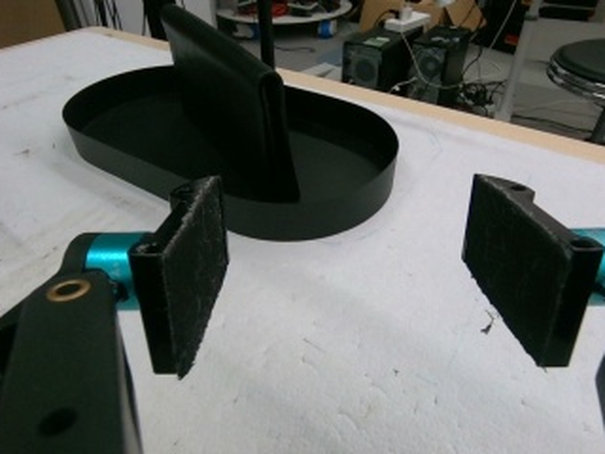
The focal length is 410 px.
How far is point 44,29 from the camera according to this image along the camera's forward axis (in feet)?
5.439

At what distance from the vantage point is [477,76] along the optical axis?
2.077m

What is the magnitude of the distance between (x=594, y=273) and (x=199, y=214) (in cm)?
7.9

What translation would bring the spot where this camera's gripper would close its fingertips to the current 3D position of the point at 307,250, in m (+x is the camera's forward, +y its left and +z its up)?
(0.140, 0.009, -0.008)

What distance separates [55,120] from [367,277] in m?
0.347

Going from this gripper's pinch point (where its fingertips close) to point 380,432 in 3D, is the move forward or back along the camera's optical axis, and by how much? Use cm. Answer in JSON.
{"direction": "forward", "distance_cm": 5.6}

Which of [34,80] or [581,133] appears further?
[581,133]

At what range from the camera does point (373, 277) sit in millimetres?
233

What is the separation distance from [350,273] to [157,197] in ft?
0.499

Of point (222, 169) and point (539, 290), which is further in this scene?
point (222, 169)

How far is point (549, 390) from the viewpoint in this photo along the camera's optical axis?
0.587 feet

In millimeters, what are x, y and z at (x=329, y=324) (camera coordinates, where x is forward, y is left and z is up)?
(209, -14, -50)

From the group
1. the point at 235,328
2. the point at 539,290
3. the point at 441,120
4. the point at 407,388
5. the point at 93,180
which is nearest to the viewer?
the point at 539,290

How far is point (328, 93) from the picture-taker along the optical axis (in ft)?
1.536

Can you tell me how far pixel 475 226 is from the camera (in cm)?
10.7

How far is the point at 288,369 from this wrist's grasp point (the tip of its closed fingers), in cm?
10.1

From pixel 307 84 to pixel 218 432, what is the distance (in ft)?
1.338

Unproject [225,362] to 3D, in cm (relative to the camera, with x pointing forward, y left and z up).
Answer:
(19.5, 3.6, -6.4)

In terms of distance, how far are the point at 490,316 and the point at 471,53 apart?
2.452 m

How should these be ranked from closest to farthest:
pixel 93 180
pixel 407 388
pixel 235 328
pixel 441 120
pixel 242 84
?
1. pixel 407 388
2. pixel 235 328
3. pixel 242 84
4. pixel 93 180
5. pixel 441 120

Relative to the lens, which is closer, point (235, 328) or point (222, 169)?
point (235, 328)

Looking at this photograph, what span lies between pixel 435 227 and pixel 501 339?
0.086m

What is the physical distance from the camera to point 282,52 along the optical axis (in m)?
2.602

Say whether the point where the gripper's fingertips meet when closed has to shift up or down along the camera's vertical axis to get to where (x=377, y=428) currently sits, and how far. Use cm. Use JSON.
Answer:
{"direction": "down", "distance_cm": 7.7}

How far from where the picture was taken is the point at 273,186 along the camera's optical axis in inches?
10.55

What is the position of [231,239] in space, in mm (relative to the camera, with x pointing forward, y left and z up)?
(262, 45, -8)

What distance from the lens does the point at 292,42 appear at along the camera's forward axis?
2761 mm
